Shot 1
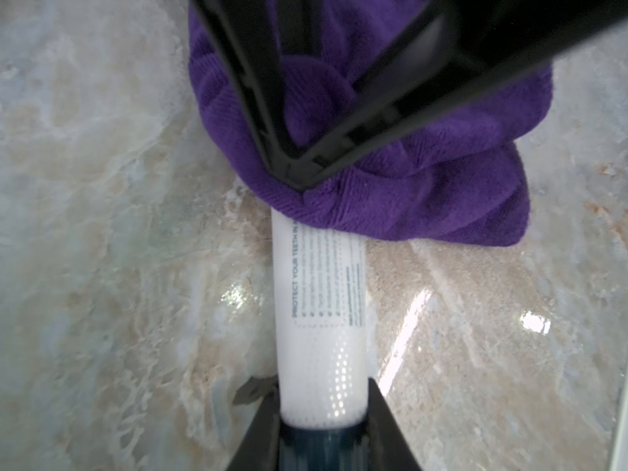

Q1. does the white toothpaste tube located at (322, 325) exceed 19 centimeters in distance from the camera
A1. No

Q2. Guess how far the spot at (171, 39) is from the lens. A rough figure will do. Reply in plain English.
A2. The spot at (171, 39) sits about 13 centimeters away.

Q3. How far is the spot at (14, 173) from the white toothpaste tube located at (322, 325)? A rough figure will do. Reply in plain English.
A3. I'd say 13 centimeters.

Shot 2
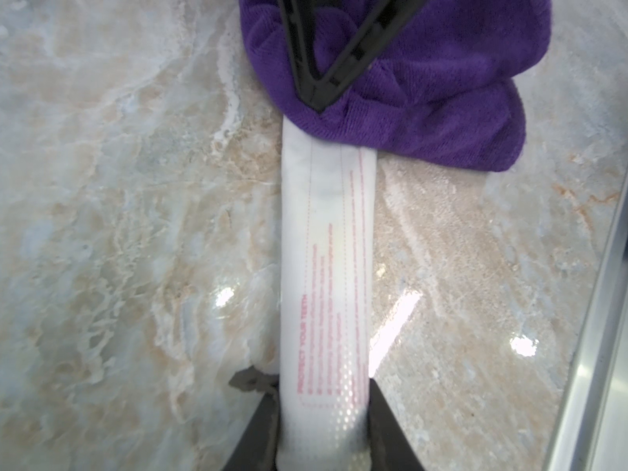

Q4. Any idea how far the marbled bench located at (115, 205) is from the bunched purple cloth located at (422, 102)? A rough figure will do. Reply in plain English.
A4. I'd say 14 centimeters.

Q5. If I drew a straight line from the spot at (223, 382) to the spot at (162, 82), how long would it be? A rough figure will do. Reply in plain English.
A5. That's roughly 12 centimeters.

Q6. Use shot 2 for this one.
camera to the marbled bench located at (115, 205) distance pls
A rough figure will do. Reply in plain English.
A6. The camera is 11 centimeters from the marbled bench located at (115, 205).

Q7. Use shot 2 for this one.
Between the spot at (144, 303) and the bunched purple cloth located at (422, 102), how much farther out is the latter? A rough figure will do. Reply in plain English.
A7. Looks like 3 centimeters.

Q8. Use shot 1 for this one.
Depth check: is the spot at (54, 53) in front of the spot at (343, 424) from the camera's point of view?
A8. No

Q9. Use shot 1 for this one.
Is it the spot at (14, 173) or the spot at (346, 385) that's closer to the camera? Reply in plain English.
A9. I'd say the spot at (346, 385).

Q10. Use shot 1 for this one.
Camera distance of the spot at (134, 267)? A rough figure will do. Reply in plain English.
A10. Around 10 centimeters.

